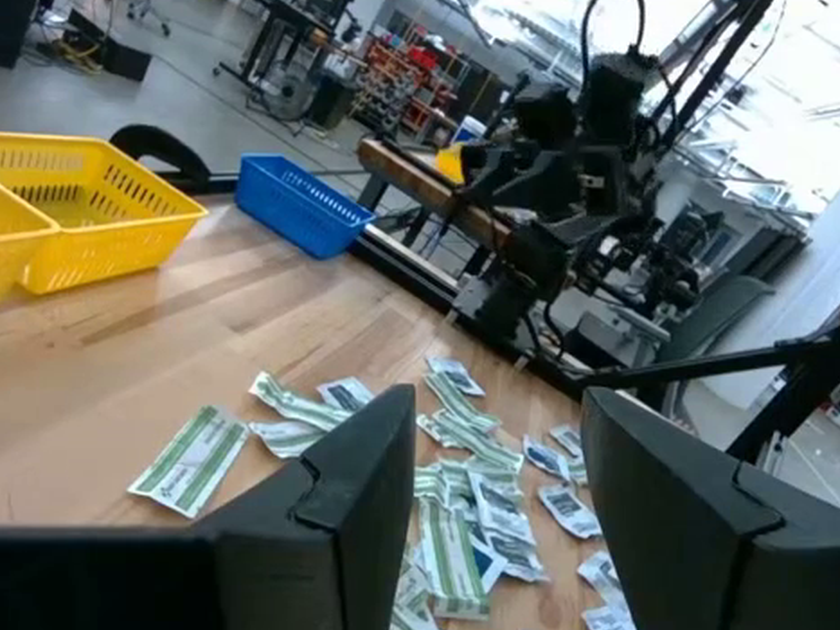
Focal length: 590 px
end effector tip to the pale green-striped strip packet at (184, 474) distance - 10.1 inches
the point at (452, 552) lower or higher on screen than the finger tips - lower
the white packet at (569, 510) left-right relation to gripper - right
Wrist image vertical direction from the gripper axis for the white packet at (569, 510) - down
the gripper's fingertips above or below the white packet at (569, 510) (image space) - above
